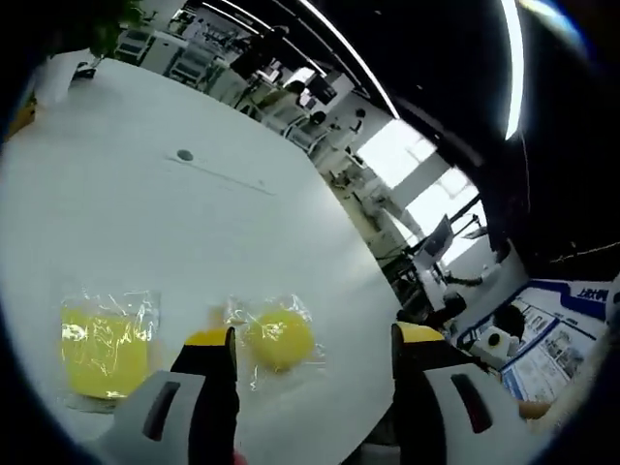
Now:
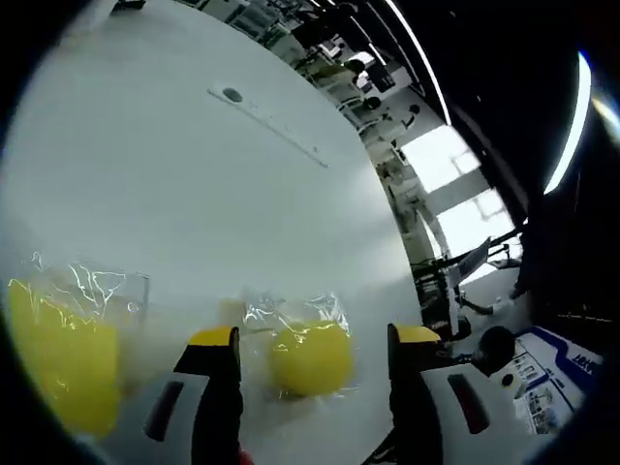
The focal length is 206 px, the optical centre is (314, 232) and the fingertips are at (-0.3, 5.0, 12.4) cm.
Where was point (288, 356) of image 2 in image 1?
[259, 341]
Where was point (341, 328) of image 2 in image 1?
[299, 316]
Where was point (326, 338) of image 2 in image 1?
[286, 322]
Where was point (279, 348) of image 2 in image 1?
[251, 335]
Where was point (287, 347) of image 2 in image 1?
[257, 334]
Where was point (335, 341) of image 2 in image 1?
[294, 324]
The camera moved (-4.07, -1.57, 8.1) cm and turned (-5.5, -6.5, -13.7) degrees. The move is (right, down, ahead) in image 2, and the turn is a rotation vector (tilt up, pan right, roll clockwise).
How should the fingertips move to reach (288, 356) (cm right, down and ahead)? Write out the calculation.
Match in image 1: (259, 341)
Lens distortion: too large to triangulate
Estimated depth ≈ 14.0 cm
Right of the camera ≈ -2.0 cm
Down from the camera ≈ 9.8 cm
From the fingertips = (right, down, depth) - fingertips = (-2.0, 9.8, 14.0) - (-0.3, 5.0, 12.4) = (-1.7, 4.8, 1.6) cm
Would closing now pinch that exact spot? no
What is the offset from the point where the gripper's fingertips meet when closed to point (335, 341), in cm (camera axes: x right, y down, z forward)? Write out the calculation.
Match in image 1: (294, 324)
Lens distortion: too large to triangulate
Estimated depth ≈ 17.6 cm
Right of the camera ≈ 2.1 cm
Down from the camera ≈ 10.4 cm
From the fingertips = (right, down, depth) - fingertips = (2.1, 10.4, 17.6) - (-0.3, 5.0, 12.4) = (2.4, 5.4, 5.2) cm
Would closing now pinch that exact spot? no
